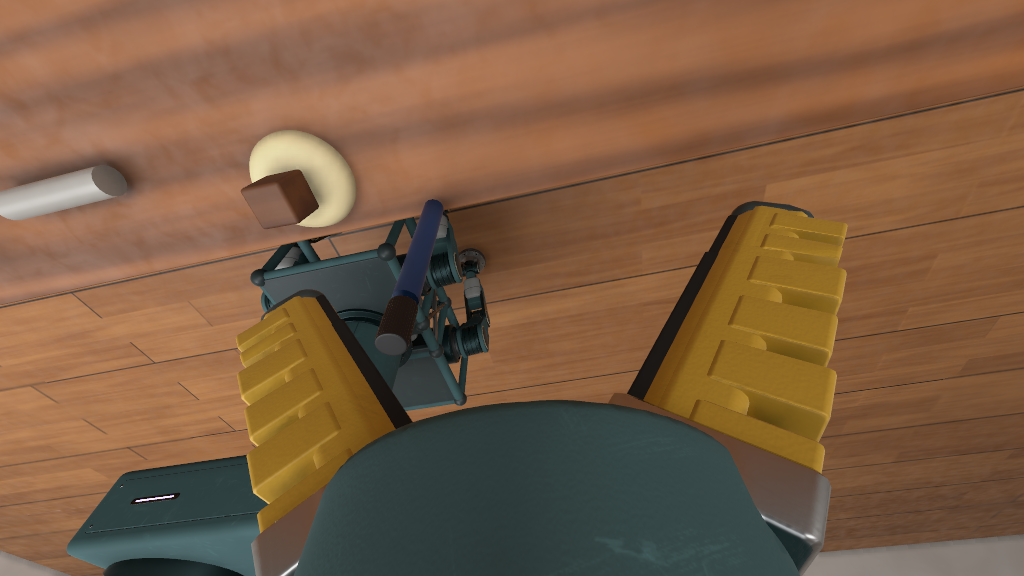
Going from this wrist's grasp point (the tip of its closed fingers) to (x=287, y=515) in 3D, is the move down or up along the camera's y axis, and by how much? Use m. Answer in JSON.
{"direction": "down", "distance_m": 0.033}

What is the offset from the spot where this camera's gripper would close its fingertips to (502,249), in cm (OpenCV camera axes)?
(-3.5, -13.0, 119.2)

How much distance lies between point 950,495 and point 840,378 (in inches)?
70.51

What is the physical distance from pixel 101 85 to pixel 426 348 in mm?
674

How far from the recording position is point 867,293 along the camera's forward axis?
1.451 meters

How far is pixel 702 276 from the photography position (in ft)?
0.277

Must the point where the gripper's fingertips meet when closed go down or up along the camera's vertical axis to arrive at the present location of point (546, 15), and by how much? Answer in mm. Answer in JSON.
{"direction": "up", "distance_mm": 189}

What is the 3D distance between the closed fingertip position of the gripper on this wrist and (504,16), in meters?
0.243

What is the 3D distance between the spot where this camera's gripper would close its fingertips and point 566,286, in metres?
1.307

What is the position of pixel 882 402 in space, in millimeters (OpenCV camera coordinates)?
(1776, 549, 1875)

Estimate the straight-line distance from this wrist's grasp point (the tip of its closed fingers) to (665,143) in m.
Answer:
0.271

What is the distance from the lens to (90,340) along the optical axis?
1.546 metres

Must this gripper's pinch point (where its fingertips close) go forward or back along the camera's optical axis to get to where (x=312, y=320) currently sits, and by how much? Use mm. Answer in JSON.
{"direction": "back", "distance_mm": 18}

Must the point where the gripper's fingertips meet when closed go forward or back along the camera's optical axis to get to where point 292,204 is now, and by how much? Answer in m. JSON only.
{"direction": "forward", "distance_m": 0.178}

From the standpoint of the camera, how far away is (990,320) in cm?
154.6

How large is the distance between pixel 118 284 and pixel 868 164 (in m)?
2.466

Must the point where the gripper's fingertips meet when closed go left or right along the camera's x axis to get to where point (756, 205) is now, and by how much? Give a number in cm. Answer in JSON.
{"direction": "right", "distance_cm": 5.7}

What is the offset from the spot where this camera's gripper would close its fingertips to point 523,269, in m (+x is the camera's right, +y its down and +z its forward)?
(0.037, -0.065, 1.244)

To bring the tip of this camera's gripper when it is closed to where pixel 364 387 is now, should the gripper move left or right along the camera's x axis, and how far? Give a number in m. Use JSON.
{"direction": "left", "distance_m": 0.033}

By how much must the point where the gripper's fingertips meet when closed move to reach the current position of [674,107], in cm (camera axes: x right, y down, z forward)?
(12.5, -14.3, 19.1)
